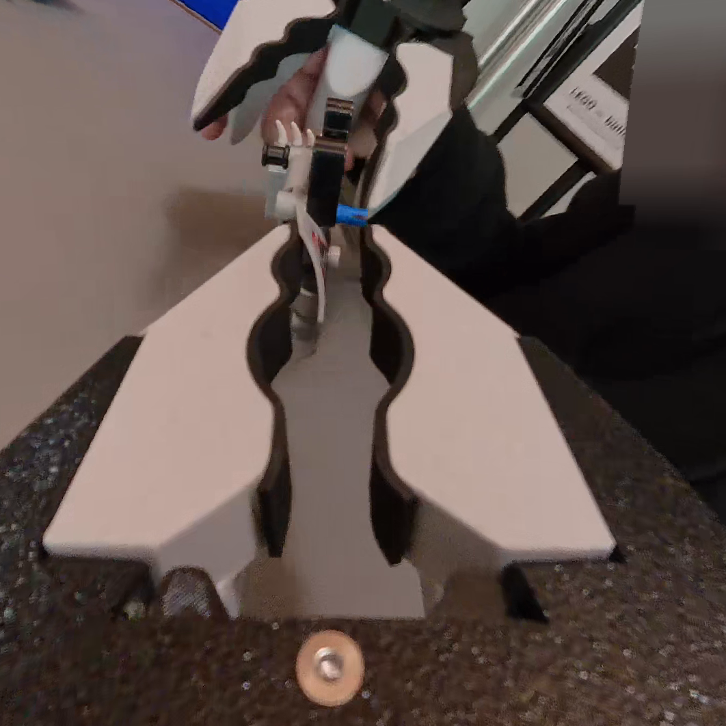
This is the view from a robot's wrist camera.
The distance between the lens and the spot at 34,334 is 188 mm.
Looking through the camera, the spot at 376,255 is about 120 mm away.
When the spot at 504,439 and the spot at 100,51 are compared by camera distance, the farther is the spot at 100,51.
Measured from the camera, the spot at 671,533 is 71 mm away.
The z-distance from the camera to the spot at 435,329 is 99 mm.
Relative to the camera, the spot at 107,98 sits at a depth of 329 mm.
